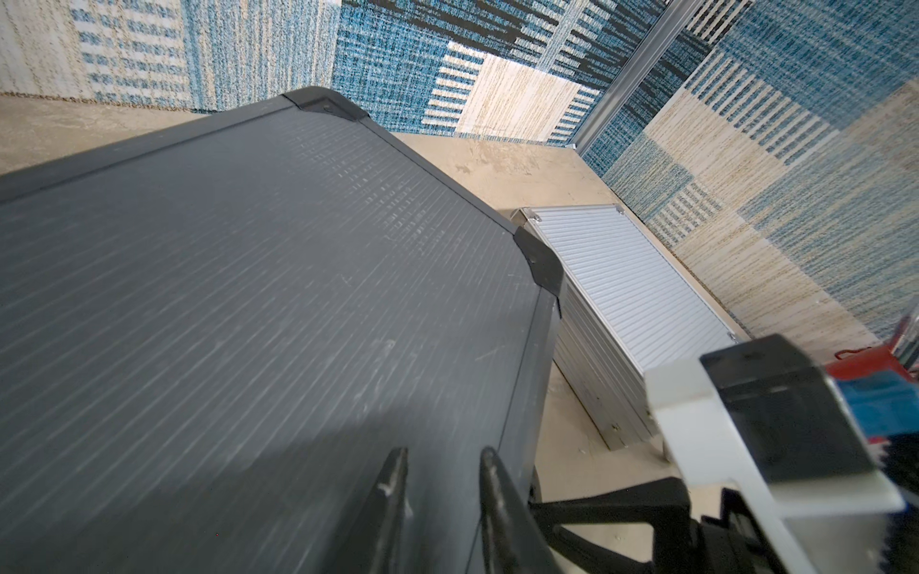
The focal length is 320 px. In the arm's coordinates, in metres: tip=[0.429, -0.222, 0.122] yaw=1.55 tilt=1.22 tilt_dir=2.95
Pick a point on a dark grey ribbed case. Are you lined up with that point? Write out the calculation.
Dark grey ribbed case: at (259, 278)
Going straight down, the gripper lands at: (427, 472)
Offset right in the picture ≈ -0.071 m
Offset up in the picture ≈ 0.062 m
Picture right, in the arm's axes = (cos(yaw), sin(yaw)) = (cos(1.55), sin(1.55)) = (0.021, 1.000)
Picture up, in the arm's axes = (-sin(yaw), cos(yaw)) = (-1.000, 0.021)
Move = offset right × picture right + offset up × picture up = -0.071 × (0.021, 1.000) + 0.062 × (-1.000, 0.021) = (-0.063, -0.070) m
New position = tip + move = (0.429, -0.222) + (-0.063, -0.070) = (0.366, -0.292) m
Length of the move = √((-0.063)² + (-0.070)²) = 0.094 m
Lined up (within 0.02 m)? 0.094 ≥ 0.02, so no
